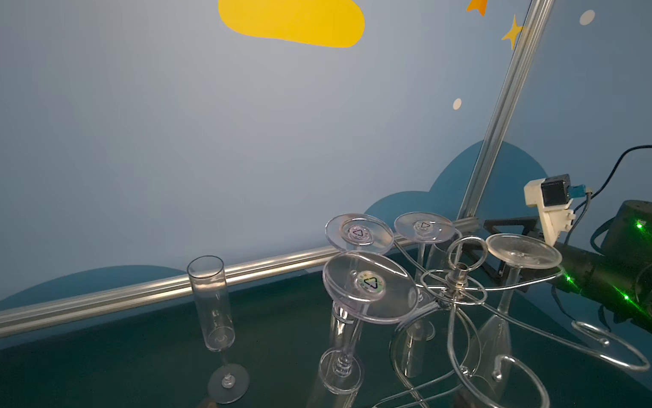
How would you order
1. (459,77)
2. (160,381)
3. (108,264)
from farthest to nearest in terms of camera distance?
(459,77) > (108,264) > (160,381)

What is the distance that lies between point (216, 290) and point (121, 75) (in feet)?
1.052

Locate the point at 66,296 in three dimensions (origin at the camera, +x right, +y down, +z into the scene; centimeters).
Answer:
(-47.4, 15.7, 51.8)

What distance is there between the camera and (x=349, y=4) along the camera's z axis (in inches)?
21.28

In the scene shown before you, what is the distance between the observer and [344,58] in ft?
1.883

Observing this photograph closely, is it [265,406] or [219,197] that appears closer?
[265,406]

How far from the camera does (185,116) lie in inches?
19.57

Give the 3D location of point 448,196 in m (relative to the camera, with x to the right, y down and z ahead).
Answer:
(0.378, -0.016, 0.880)

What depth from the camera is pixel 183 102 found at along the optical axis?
0.487m

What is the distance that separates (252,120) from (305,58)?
13.8 cm

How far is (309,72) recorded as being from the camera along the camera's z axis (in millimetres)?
556

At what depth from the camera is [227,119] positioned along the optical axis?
52.7 cm

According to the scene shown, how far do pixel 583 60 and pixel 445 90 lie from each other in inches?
11.18

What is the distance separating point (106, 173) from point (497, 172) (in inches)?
36.45

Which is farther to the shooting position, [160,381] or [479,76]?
[479,76]

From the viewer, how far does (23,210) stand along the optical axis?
1.477ft

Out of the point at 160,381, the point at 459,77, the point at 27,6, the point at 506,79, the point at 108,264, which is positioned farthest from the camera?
the point at 506,79

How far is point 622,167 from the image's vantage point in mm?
600

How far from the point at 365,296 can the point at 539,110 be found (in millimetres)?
793

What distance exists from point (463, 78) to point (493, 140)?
0.212m

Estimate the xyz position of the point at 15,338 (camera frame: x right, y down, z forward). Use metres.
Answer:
(-0.553, 0.221, 0.497)

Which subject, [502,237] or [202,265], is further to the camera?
[202,265]

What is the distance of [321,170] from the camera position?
25.56 inches
